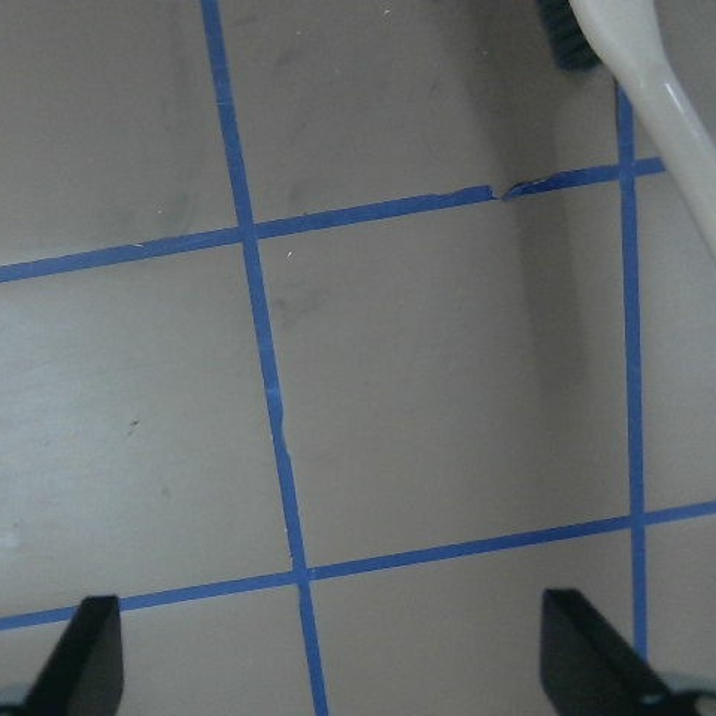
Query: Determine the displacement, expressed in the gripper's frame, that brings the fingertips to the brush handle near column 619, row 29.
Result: 16.7 cm to the right, 21.1 cm up, 21.7 cm forward
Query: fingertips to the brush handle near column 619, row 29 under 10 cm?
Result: Nope
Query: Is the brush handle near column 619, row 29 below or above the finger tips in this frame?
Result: Above
